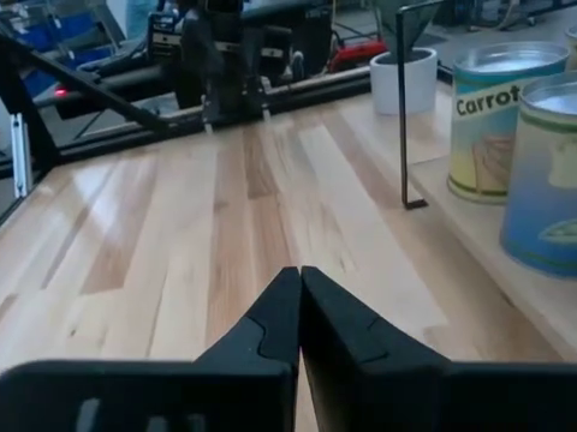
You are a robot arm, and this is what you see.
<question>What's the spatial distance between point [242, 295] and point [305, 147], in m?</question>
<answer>0.302 m</answer>
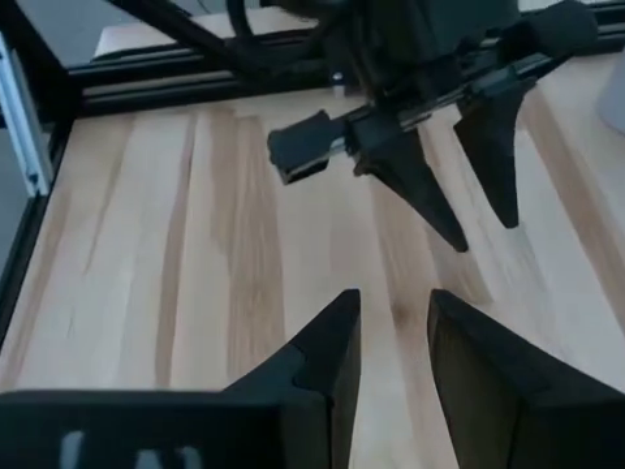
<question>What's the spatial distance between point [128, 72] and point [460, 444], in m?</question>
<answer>0.561 m</answer>
